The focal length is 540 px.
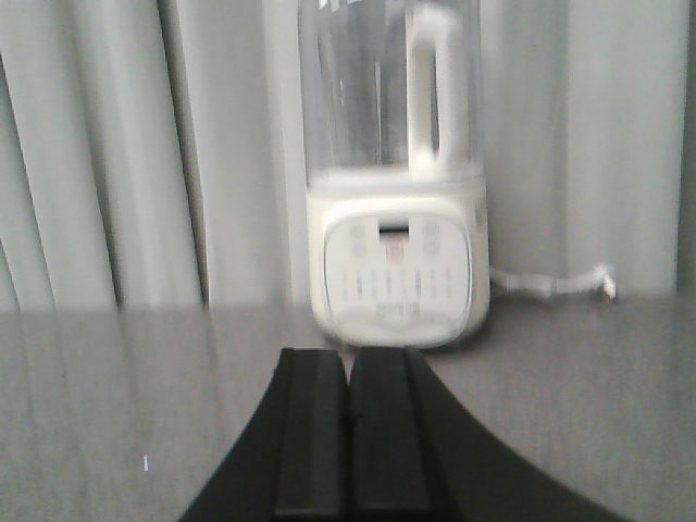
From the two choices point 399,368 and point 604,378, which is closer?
point 399,368

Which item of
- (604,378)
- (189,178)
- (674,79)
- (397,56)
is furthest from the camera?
(189,178)

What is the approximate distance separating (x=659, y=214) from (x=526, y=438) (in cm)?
41.0

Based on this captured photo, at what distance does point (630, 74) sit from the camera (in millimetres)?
661

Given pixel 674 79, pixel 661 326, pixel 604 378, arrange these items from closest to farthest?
pixel 604 378 < pixel 661 326 < pixel 674 79

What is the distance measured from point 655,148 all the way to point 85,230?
0.774m

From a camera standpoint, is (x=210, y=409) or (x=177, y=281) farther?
(x=177, y=281)

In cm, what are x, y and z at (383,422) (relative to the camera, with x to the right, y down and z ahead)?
(0.6, 2.8, 8.5)

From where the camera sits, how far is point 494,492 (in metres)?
0.066

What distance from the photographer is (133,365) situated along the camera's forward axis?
1.985 ft

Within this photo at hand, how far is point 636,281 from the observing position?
0.707 m

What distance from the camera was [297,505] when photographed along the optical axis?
0.221 ft

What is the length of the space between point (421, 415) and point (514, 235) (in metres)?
0.666

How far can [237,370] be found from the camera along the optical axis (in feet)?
1.883

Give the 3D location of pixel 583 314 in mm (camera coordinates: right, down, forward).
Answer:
(279, 84, 646)

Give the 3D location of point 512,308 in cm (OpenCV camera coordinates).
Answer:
(20.7, 8.1, 68.1)

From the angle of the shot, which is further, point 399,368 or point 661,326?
point 661,326

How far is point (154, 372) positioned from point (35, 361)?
0.169 metres

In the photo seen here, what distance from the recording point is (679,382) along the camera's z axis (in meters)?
0.486

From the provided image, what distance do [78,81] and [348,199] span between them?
0.465 meters

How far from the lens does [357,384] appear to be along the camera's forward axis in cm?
9.6

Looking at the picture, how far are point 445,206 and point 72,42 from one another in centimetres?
57.0

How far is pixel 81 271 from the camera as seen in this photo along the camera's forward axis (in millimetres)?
802
